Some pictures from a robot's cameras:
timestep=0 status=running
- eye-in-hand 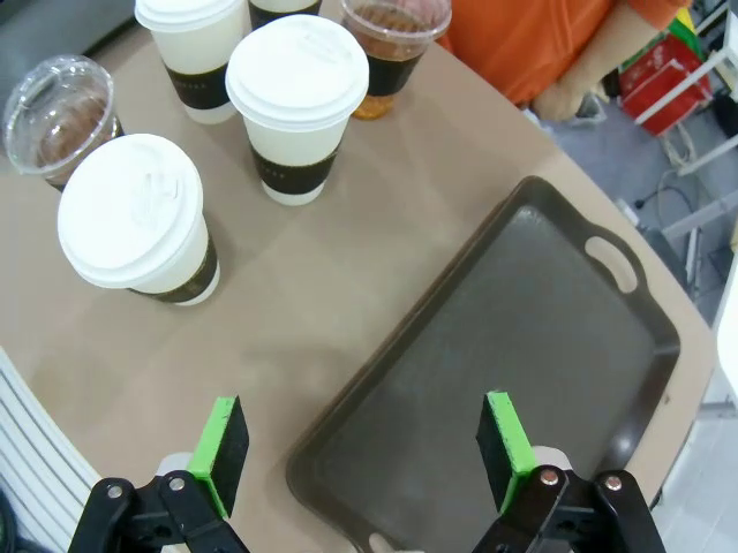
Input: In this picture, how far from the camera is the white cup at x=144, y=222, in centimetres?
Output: 18.8 centimeters.
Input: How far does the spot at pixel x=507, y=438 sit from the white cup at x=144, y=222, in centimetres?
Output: 18.8 centimeters.
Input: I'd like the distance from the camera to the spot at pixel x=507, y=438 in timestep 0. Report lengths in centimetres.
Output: 10.7 centimeters.
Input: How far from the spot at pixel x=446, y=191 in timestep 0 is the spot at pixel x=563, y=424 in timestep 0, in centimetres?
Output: 26.8 centimeters.
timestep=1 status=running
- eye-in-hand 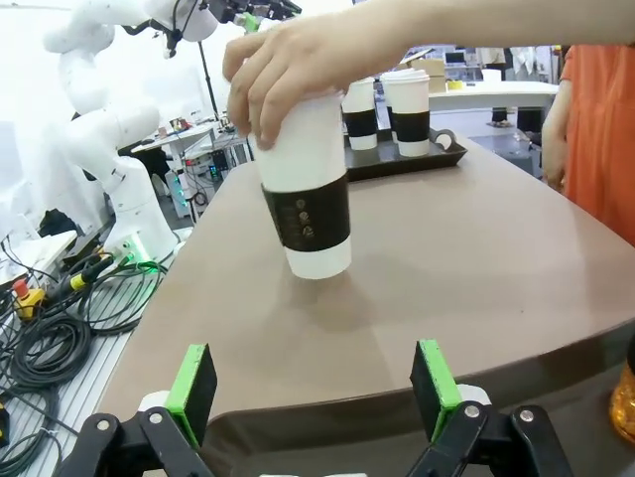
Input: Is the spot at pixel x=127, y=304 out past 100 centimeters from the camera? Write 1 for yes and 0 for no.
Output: 0
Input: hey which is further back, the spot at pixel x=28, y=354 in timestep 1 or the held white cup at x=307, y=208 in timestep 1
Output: The spot at pixel x=28, y=354 in timestep 1.
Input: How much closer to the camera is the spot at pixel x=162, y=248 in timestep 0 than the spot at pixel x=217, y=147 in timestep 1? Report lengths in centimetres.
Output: 227.0 centimeters.
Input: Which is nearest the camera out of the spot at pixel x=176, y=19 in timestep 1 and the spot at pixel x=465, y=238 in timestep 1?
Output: The spot at pixel x=465, y=238 in timestep 1.
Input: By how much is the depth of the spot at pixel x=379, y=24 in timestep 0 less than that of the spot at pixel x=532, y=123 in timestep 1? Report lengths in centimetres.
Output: 336.2 centimeters.
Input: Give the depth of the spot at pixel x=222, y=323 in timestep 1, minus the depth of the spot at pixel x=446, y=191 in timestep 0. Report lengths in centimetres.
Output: -6.1 centimeters.
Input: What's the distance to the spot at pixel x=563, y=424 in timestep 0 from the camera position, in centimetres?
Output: 38.2 centimeters.
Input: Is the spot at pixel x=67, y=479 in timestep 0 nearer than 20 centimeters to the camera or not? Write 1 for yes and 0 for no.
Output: 0
